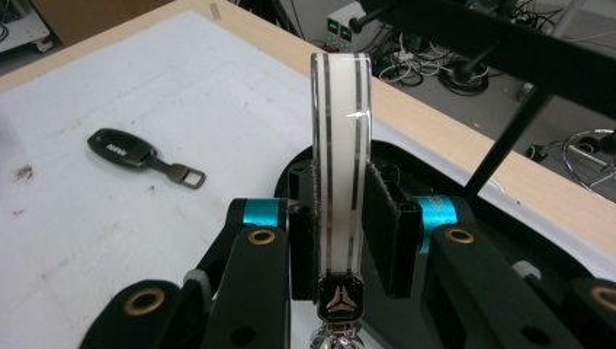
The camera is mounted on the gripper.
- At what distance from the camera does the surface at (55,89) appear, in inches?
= 17.5
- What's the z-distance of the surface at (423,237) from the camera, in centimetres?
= 7.7
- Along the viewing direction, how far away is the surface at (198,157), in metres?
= 0.361
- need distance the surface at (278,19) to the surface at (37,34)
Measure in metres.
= 1.225
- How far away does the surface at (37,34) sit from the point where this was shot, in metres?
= 1.554
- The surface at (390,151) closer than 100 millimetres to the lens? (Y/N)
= N
